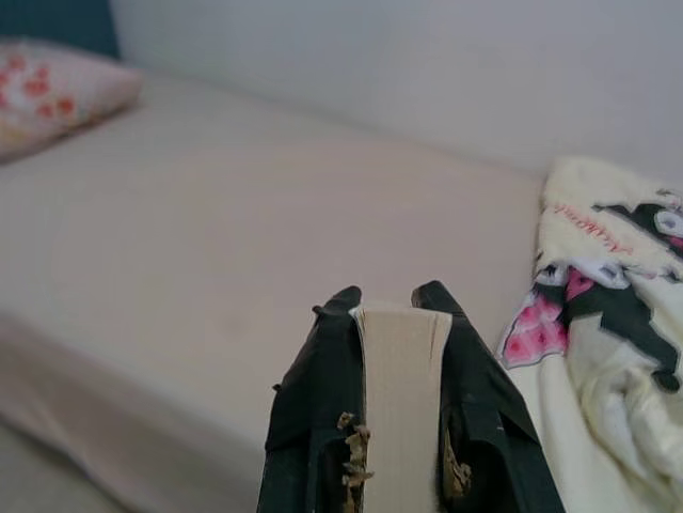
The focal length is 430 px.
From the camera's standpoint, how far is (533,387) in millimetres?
397

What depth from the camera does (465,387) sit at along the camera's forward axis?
69 mm

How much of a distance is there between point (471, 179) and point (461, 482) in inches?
36.03

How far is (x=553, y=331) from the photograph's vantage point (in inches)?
16.95

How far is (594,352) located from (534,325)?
6.8cm

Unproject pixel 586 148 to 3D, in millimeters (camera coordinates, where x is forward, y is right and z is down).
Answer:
(929, 524, -221)

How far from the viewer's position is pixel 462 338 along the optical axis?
0.077m

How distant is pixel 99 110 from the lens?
0.960 m

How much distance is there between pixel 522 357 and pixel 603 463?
0.105m

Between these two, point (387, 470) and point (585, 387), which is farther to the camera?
point (585, 387)

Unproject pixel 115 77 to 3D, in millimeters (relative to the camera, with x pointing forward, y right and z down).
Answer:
(989, -521, -398)

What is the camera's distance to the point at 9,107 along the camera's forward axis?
0.828m

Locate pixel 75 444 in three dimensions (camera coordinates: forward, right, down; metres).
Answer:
(0.608, -0.377, 0.272)

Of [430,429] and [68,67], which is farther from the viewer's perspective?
[68,67]

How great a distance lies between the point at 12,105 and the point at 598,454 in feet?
3.517

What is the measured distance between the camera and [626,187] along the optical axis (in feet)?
2.795

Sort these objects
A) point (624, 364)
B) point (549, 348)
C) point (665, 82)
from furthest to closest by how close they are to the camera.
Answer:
1. point (665, 82)
2. point (549, 348)
3. point (624, 364)

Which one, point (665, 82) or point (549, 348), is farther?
point (665, 82)

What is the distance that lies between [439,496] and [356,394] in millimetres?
20

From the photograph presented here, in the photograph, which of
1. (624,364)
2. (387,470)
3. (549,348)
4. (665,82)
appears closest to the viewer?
(387,470)

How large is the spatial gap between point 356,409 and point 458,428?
16mm

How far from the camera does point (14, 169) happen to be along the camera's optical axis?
0.828 metres

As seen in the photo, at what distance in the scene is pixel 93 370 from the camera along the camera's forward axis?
1.615ft
